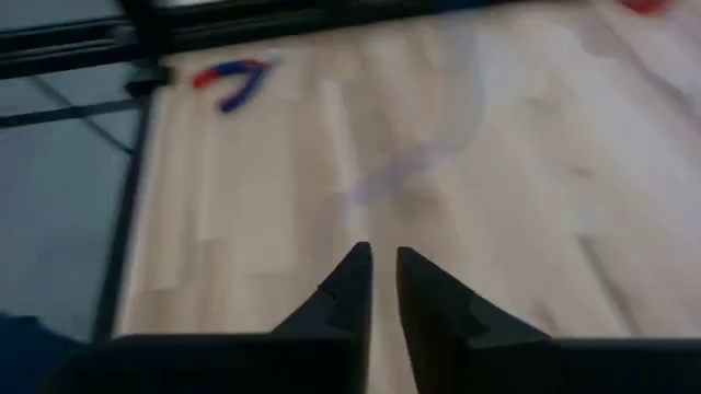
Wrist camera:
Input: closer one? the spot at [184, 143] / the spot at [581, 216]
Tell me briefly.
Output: Going with the spot at [581, 216].
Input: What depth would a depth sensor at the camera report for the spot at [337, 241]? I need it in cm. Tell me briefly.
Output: About 29.0 centimeters.
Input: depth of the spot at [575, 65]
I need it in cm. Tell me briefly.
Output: About 39.0 centimeters.
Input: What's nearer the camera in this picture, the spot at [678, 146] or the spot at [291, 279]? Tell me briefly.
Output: The spot at [291, 279] is closest.
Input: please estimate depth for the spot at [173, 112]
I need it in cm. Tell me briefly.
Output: Looks like 37.9 centimeters.
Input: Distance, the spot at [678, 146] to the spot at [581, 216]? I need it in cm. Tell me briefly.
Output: About 13.3 centimeters, straight-line.
